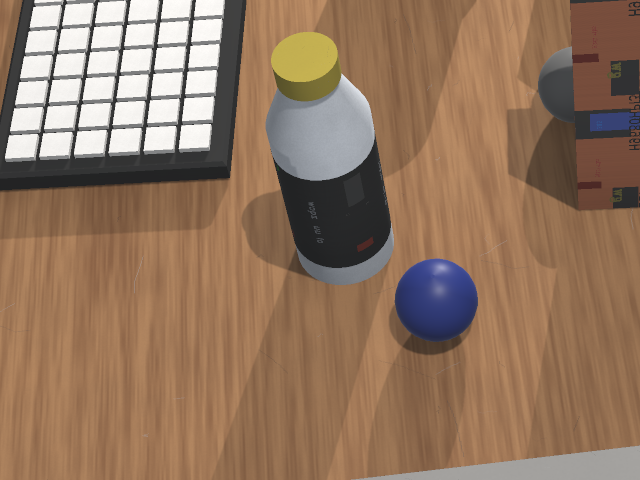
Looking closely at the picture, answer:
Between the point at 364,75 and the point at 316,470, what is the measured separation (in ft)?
0.801

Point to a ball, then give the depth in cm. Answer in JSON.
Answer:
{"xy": [436, 300], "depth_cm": 83.3}

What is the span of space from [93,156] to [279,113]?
17.0 cm

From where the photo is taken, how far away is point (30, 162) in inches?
37.36

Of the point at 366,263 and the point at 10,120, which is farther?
the point at 10,120

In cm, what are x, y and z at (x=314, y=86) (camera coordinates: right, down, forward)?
(-0.2, -6.8, 78.5)

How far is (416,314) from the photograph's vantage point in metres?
0.837

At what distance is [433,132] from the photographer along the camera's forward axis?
94.0cm

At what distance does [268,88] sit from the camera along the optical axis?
3.199 feet

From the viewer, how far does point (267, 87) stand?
3.201 ft

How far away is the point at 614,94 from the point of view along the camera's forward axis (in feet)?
2.702

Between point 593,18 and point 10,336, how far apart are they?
33.5 cm

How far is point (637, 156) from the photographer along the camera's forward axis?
0.859m

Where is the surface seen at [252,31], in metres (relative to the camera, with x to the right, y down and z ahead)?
(-0.038, -0.118, 1.002)

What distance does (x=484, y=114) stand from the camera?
94.3cm

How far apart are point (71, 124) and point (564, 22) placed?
274 millimetres

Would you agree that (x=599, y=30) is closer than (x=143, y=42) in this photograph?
Yes
